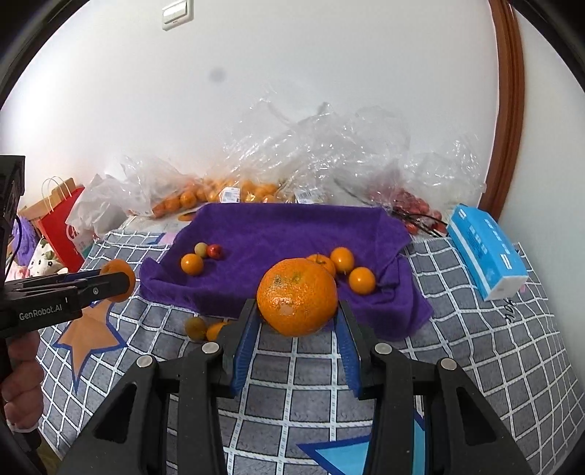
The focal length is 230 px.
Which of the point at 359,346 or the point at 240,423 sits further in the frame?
the point at 240,423

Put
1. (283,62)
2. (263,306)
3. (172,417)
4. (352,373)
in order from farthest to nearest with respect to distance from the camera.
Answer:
(283,62) → (172,417) → (263,306) → (352,373)

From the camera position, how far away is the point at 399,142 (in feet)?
0.938

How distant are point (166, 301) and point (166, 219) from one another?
257 millimetres

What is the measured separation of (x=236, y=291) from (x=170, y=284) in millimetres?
87

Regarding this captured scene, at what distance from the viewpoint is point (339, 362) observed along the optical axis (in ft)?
0.679

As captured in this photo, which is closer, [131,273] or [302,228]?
[131,273]

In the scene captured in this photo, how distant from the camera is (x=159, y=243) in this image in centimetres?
37.4

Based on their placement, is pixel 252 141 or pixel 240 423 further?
pixel 252 141

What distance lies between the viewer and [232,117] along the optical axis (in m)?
0.434

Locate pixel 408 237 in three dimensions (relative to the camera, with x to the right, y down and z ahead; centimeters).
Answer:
(17.0, -1.7, 31.4)

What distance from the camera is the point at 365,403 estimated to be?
0.168m

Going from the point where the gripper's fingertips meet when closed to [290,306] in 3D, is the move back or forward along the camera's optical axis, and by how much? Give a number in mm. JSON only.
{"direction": "back", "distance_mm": 29}

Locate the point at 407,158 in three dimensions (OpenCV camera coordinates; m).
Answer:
(0.241, -0.197, 0.423)

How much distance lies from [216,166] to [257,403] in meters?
0.436

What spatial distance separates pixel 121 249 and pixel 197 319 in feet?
0.978

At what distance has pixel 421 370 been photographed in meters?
0.067

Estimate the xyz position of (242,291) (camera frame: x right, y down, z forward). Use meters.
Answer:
(-0.070, 0.055, 0.281)

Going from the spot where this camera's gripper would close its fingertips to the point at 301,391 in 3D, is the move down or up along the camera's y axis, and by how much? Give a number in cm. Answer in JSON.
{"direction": "down", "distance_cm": 9.9}

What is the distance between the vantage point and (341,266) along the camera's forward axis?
0.933ft

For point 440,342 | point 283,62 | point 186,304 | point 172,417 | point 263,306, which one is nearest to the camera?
point 263,306

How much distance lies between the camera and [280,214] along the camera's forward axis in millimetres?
388

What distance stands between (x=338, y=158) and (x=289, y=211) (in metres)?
0.124

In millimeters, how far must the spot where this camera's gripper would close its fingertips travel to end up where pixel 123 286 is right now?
147

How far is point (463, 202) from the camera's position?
1.347ft

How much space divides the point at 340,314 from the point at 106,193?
1.537 ft

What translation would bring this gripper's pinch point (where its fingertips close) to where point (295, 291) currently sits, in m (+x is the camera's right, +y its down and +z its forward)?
(-0.002, -0.017, -0.027)
